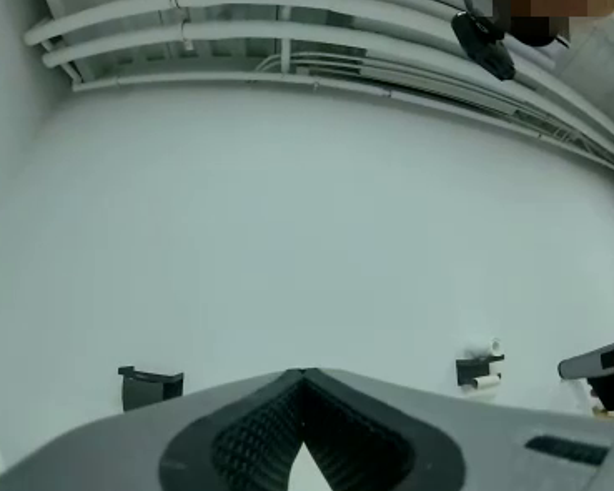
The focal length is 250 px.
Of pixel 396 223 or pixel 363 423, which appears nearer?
pixel 363 423

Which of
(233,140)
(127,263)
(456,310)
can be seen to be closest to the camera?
(127,263)

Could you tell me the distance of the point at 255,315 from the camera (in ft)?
2.668

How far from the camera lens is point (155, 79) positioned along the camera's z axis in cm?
115.0

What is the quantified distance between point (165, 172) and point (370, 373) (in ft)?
3.753

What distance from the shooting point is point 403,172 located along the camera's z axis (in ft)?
3.850

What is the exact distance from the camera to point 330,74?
53.53 inches

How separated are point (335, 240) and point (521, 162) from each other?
1579 millimetres

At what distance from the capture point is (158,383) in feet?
1.964

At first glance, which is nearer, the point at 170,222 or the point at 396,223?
the point at 170,222

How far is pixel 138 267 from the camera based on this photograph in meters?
0.814

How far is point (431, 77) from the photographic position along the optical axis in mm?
1303

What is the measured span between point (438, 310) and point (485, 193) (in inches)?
30.38

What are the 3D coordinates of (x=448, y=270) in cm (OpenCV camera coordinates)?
(59.8, 10.5, 98.7)

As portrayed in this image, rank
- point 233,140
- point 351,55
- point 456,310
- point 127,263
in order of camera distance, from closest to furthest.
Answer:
1. point 127,263
2. point 456,310
3. point 233,140
4. point 351,55

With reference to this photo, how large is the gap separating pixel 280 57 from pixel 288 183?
2.684ft

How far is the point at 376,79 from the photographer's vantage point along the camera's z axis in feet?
4.509

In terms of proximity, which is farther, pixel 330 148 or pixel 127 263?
pixel 330 148

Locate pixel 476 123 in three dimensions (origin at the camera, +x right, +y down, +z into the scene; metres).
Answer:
(1.206, -0.861, 1.500)

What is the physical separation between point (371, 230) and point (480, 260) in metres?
0.547

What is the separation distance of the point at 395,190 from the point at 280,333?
0.801 m

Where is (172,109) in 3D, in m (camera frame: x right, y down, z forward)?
(-0.720, -0.739, 1.157)

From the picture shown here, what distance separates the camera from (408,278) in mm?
946
